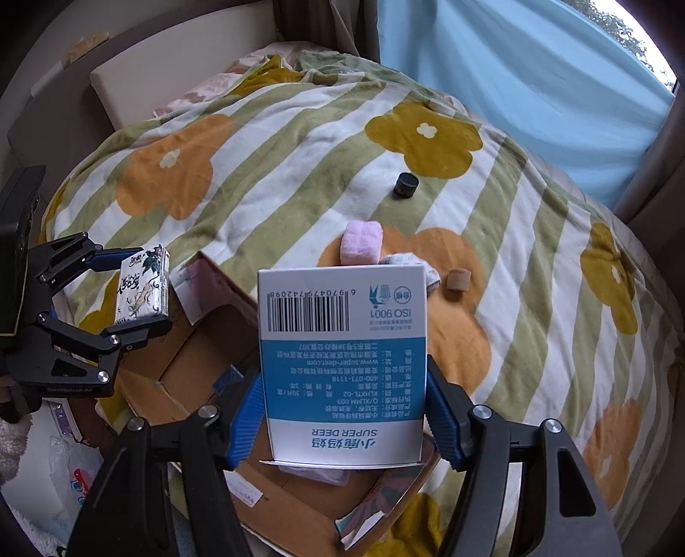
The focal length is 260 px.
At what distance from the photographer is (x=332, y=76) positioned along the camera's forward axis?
1.663 ft

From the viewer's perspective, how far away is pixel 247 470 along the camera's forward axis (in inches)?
8.46

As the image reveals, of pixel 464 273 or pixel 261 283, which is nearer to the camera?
pixel 261 283

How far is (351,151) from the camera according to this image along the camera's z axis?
1.372 ft

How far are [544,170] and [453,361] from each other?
0.62m

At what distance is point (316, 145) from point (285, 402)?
449 millimetres

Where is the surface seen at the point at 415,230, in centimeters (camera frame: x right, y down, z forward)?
(10.6, -9.0, 37.0)

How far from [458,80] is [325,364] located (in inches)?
40.01

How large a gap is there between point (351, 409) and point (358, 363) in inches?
0.71

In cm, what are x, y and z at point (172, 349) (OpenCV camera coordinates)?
(-20.7, 7.0, 26.6)

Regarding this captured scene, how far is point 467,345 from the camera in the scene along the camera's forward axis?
0.969ft

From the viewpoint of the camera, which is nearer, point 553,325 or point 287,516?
point 287,516

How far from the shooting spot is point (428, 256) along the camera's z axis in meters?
0.36

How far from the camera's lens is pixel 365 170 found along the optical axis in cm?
40.8

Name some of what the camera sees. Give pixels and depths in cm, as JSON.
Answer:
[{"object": "box", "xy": [193, 356], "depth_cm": 28.6}, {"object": "blue-and-white carton", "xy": [343, 343], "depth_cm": 9.2}]

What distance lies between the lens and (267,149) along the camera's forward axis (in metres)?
0.41

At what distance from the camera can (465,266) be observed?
1.139 feet

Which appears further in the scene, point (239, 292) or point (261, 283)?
point (239, 292)
